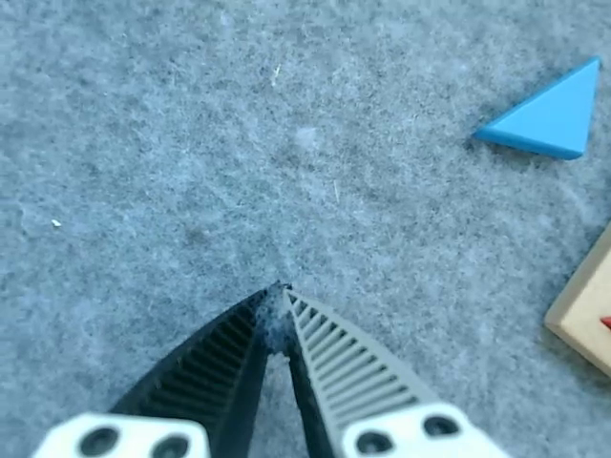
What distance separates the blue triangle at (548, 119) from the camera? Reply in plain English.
Seen from the camera, the blue triangle at (548, 119) lies at a depth of 13.2 cm.
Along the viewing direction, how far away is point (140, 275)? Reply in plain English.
The camera is separated from point (140, 275) by 12.7 cm.
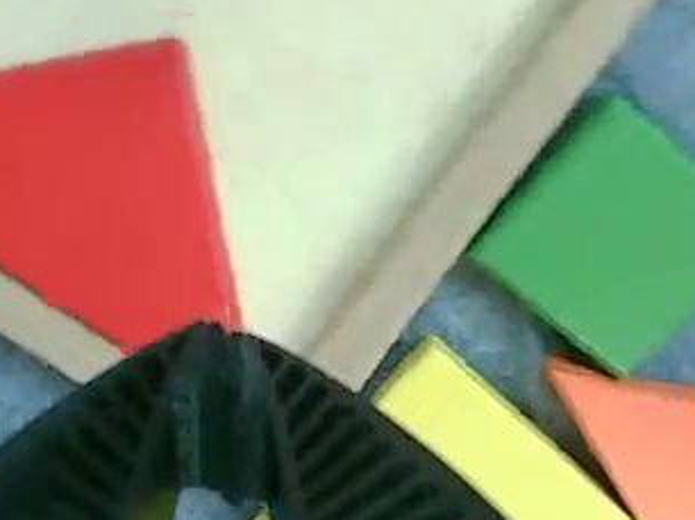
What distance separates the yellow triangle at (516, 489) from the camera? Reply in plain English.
Seen from the camera, the yellow triangle at (516, 489) lies at a depth of 18.1 cm.
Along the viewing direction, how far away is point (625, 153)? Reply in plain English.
The camera is separated from point (625, 153) by 16.6 cm.
